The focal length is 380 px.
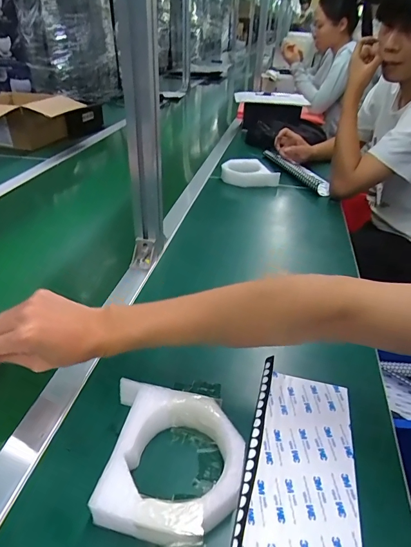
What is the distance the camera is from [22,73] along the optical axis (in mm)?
1390

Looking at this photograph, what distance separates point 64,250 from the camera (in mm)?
1793

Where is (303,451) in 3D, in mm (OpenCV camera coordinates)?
(99, 180, 381)

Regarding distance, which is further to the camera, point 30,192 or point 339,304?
point 30,192

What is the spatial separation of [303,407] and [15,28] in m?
1.539

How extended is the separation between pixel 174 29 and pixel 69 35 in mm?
978

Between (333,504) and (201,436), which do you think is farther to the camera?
(201,436)

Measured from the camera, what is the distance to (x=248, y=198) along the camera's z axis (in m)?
0.919

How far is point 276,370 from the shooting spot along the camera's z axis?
1.525 feet

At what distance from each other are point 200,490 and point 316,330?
0.184 meters

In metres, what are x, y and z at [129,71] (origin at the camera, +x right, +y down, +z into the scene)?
(-0.102, -0.272, 0.506)

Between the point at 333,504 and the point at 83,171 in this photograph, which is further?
the point at 83,171

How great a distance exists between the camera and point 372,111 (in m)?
1.032

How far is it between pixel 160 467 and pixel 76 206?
1.536m

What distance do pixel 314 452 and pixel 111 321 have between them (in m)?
0.248

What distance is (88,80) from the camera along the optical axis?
5.730ft

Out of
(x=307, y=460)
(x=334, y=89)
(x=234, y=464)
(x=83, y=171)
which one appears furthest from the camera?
(x=83, y=171)

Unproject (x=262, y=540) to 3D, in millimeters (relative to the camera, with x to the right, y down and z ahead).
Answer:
(47, 222, 313)

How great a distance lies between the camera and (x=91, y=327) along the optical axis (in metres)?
0.390

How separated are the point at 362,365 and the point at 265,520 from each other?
0.713 ft

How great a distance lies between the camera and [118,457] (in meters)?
0.333

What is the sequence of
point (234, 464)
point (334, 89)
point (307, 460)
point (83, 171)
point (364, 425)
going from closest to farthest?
point (234, 464)
point (307, 460)
point (364, 425)
point (334, 89)
point (83, 171)

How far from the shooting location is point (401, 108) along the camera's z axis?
0.890 m
